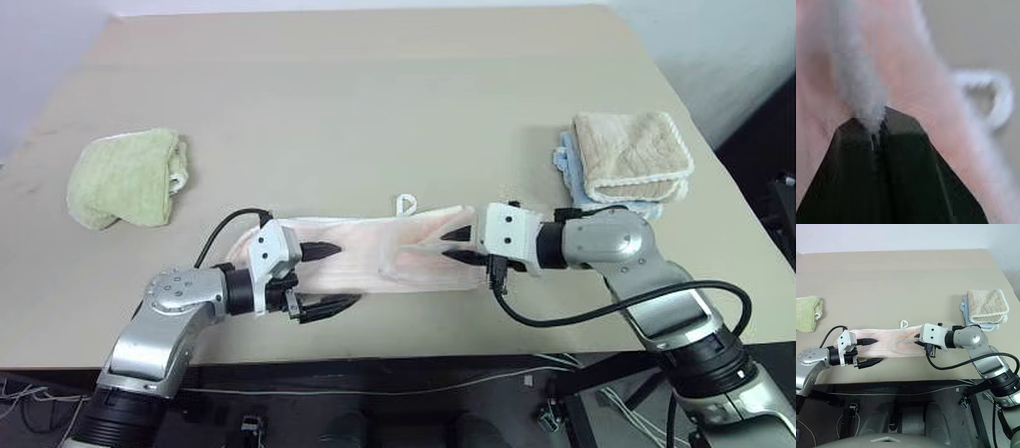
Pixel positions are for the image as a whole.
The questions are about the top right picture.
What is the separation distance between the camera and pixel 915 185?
0.066 meters

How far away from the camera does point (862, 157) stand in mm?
70

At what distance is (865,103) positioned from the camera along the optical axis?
0.086 metres

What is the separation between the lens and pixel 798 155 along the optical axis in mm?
99

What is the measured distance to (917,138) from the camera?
7.5 centimetres

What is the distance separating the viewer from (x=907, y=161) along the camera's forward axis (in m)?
0.070

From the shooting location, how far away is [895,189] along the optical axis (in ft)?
0.219

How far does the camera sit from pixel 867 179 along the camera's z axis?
67mm

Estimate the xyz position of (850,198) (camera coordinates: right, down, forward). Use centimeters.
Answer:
(-0.9, 1.4, 6.4)

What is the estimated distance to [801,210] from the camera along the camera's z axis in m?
0.064
